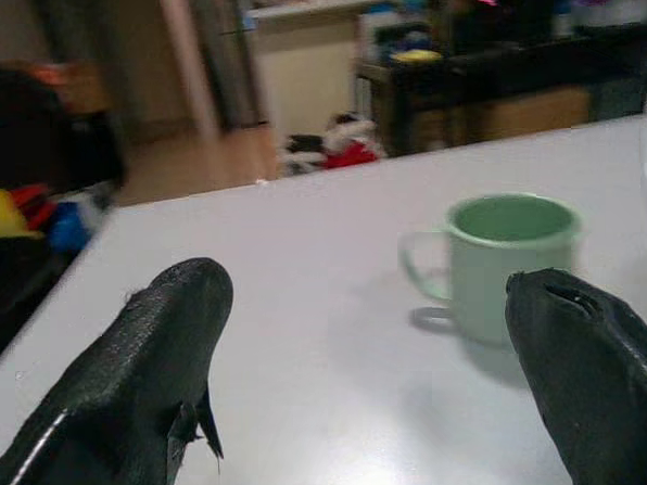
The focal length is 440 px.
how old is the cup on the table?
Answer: Can't tell its age from a photo.
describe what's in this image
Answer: Two black-wrapped gripper fingers are over a white table with a pale green mug on it, and a blurry, cluttered room is behind.
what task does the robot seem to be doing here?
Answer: probably reaching to grasp a mug
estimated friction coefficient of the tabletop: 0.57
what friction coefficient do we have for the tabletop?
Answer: 0.57
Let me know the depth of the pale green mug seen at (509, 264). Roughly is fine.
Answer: About 10 inches
